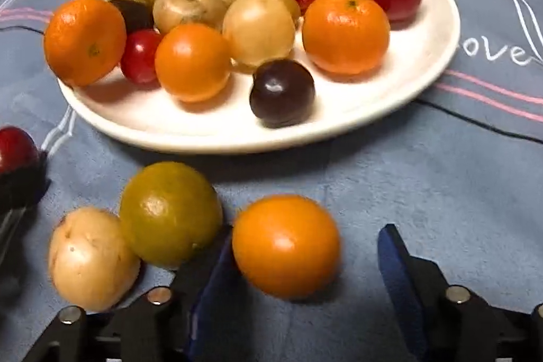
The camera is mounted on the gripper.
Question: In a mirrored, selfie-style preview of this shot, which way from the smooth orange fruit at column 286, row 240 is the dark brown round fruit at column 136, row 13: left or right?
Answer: right

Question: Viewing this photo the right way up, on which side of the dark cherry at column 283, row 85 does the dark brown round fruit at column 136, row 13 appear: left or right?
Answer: left

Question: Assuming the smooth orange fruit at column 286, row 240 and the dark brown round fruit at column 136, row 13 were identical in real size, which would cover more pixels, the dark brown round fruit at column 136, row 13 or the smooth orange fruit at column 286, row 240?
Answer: the smooth orange fruit

